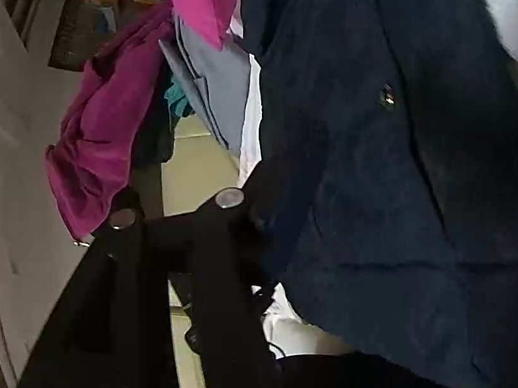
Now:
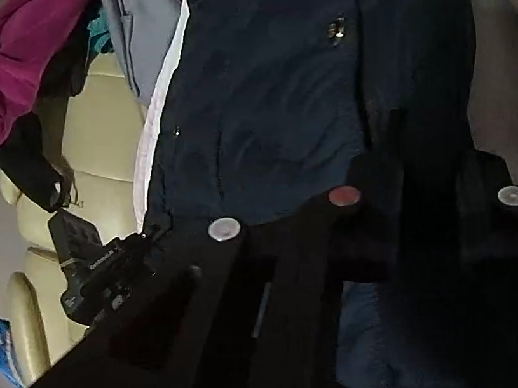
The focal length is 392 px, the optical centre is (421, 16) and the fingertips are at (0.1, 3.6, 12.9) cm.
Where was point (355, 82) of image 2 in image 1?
[411, 147]
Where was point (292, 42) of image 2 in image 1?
[352, 107]
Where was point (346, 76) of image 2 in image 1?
[403, 141]
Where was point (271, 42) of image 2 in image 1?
[335, 106]
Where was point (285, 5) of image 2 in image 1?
[338, 71]
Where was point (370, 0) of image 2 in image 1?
[410, 68]
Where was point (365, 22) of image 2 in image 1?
[409, 90]
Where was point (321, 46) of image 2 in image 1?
[377, 111]
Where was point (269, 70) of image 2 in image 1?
[339, 132]
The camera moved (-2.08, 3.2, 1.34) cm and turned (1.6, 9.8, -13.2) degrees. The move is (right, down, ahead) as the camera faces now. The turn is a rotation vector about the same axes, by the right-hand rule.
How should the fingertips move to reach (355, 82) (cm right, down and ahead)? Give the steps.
In image 1: (411, 147)
Lens distortion: small
Corrected for the turn = (411, 147) rotated by (-1.6, -9.8, 13.2) degrees = (311, 149)
Parallax in y = 149 - 82 = 67 px
Pixels from centre = 149 - 16 = 133 px
Depth = (focal length * move down - pixels from centre * move ahead) / parallax = (392 * 3.2 - 133 * 1.34) / 67 = (1254.4 - 178.22) / 67 = 1076.18 / 67 = 16.1 cm
Right of the camera = (x - centre x) * depth / focal length = (355 - 421) * 16.1 / 392 = -2.7 cm
Down from the camera = (y - centre y) * depth / focal length = (82 - 16) * 16.1 / 392 = 2.7 cm
From the fingertips = (right, down, depth) - fingertips = (-2.7, 2.7, 16.1) - (0.1, 3.6, 12.9) = (-2.8, -0.9, 3.2) cm
Would the fingertips close on that exact spot? no
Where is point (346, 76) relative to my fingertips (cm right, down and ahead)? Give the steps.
In image 1: (403, 141)
Lens distortion: small
Corrected for the turn = (403, 141) rotated by (-1.6, -9.8, 13.2) degrees = (304, 141)
Parallax in y = 141 - 76 = 65 px
Pixels from centre = 141 - 16 = 125 px
Depth = (focal length * move down - pixels from centre * move ahead) / parallax = (392 * 3.2 - 125 * 1.34) / 65 = (1254.4 - 167.5) / 65 = 1086.9 / 65 = 16.7 cm
Right of the camera = (x - centre x) * depth / focal length = (346 - 421) * 16.7 / 392 = -3.2 cm
Down from the camera = (y - centre y) * depth / focal length = (76 - 16) * 16.7 / 392 = 2.6 cm
From the fingertips = (right, down, depth) - fingertips = (-3.2, 2.6, 16.7) - (0.1, 3.6, 12.9) = (-3.3, -1.0, 3.8) cm
Would the fingertips close on that exact spot? no
